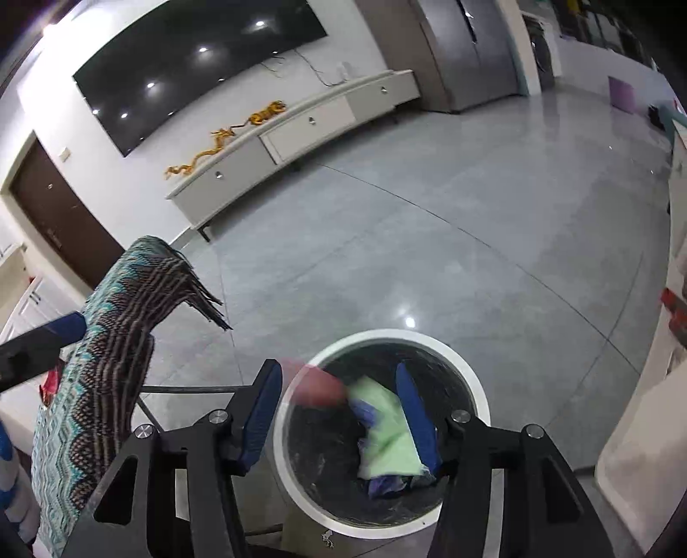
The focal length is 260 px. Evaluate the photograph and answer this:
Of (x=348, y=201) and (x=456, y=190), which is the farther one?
(x=348, y=201)

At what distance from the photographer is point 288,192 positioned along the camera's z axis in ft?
4.668

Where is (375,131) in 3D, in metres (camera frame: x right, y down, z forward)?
(0.254, -1.176, 1.574)

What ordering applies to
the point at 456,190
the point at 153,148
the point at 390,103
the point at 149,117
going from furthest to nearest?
the point at 390,103 > the point at 153,148 > the point at 149,117 > the point at 456,190

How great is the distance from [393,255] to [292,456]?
2.105ft

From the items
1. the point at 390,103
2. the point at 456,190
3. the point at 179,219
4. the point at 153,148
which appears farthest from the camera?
the point at 179,219

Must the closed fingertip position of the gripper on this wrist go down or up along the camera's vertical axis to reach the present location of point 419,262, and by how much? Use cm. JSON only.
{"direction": "up", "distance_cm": 14.0}

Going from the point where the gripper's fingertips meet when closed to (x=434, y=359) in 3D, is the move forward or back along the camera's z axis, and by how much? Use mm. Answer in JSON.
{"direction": "forward", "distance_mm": 162}

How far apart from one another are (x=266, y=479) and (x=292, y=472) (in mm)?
354

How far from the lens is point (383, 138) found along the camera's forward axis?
56.56 inches

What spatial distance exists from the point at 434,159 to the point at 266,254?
88.7cm

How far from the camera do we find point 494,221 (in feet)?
2.307

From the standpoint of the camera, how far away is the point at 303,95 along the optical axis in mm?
1414

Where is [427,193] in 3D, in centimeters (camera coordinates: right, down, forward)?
(33.5, -40.4, 91.3)

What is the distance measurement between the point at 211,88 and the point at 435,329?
1.792 meters

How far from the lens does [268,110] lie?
4.243ft

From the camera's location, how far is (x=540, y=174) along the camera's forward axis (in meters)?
0.741

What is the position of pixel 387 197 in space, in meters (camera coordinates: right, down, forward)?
(0.195, -0.408, 0.992)

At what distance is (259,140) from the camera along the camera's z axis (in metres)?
1.272

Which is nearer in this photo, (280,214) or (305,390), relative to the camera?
(305,390)

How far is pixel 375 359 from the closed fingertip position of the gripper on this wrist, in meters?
0.232

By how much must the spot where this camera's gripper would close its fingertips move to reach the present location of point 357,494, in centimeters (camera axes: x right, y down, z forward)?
(2.5, 23.8, 16.7)

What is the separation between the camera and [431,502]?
0.206 meters

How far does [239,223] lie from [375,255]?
3.211 ft

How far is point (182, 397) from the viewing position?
782 mm

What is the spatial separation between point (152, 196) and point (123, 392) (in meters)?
1.755
